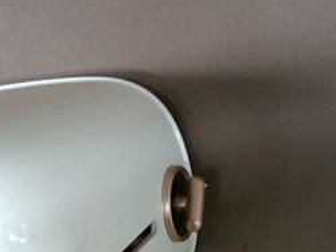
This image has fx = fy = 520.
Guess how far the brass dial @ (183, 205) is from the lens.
The depth is 10.7 in.
